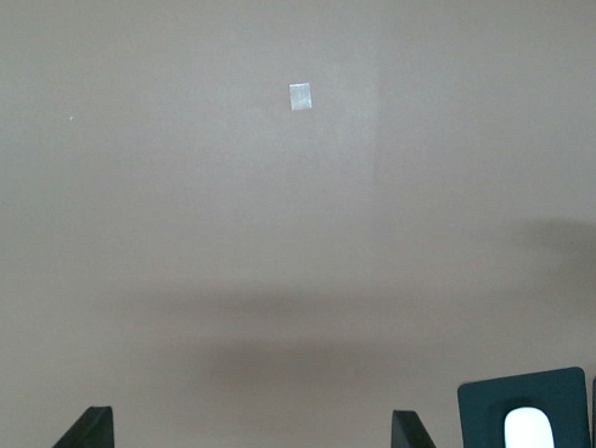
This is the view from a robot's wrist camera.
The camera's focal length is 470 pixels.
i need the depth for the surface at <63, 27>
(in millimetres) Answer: Approximately 555 millimetres.
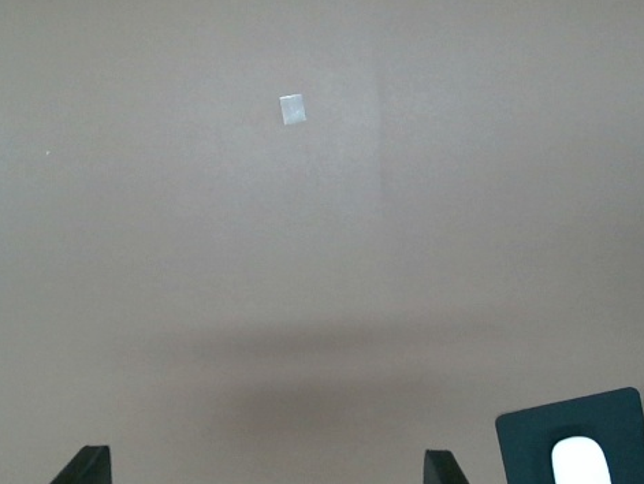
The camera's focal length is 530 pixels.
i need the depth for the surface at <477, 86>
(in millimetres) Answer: Approximately 573 millimetres.
